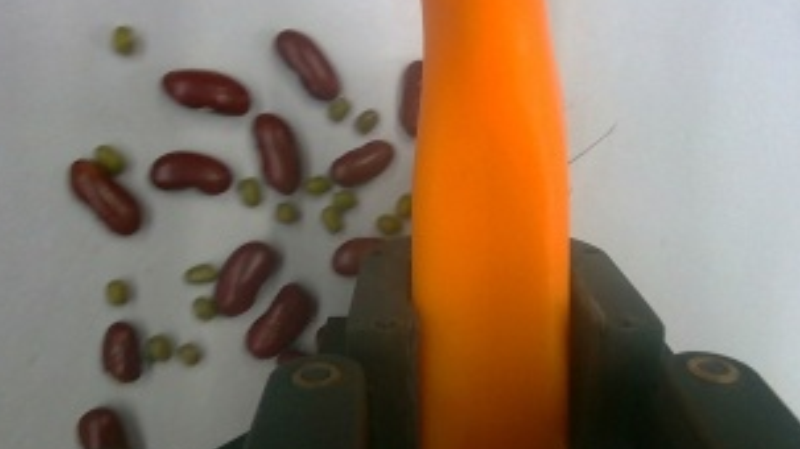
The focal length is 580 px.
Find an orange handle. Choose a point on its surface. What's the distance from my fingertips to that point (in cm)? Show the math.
Where the fingertips would meet: at (482, 326), depth ≈ 11.2 cm
Orange handle: at (489, 246), depth ≈ 6.8 cm
Forward = object depth − fingertip depth = 6.8 − 11.2 = -4.4 cm
Right of the fingertips ≈ -0.3 cm
Down from the fingertips ≈ -1.2 cm
Distance = √(forward² + right² + down²) = √((-4.4)² + (-0.3)² + (-1.2)²) = 4.6 cm
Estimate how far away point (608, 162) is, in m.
0.148
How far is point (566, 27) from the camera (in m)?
0.141
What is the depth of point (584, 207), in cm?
14.7
